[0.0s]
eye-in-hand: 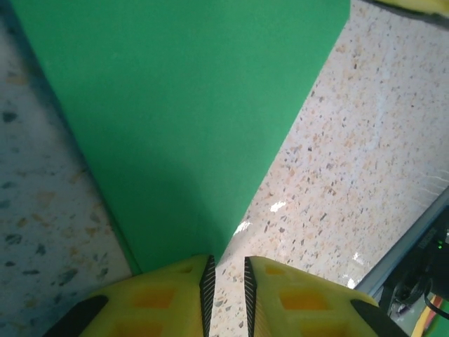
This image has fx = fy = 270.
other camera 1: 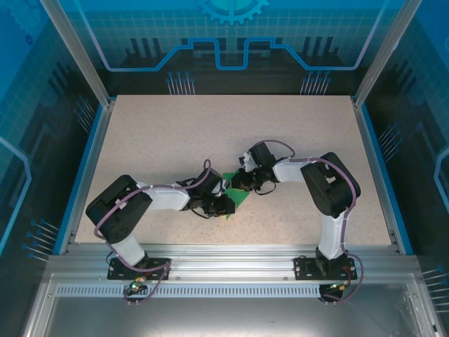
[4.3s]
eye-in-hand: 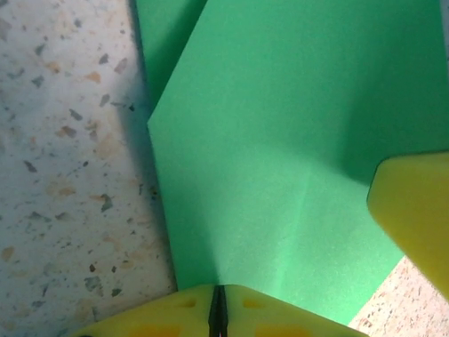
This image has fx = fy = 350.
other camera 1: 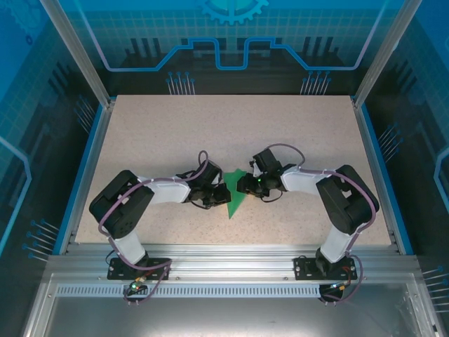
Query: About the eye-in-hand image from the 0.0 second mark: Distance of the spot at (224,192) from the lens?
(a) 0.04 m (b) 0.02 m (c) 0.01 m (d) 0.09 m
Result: d
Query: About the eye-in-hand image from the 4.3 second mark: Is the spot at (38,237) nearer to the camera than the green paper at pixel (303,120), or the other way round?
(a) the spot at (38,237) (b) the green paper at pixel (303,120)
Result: a
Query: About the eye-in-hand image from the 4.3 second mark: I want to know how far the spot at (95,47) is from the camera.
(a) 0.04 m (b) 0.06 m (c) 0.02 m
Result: b
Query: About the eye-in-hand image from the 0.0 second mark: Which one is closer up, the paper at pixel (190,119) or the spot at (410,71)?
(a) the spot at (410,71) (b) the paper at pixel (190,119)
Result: b
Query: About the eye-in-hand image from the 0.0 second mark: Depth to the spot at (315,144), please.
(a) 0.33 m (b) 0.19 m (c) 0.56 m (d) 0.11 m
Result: d
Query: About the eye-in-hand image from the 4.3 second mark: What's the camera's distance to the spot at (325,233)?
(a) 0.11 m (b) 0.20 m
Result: a
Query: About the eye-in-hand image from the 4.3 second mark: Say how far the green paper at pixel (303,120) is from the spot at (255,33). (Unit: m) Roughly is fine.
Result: 0.03 m
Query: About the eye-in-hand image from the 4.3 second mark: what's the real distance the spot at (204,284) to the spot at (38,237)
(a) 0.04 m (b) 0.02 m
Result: a
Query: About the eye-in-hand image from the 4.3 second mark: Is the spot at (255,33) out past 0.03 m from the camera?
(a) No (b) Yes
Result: b
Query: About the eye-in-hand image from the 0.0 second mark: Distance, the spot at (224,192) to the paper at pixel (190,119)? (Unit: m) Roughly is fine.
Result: 0.03 m
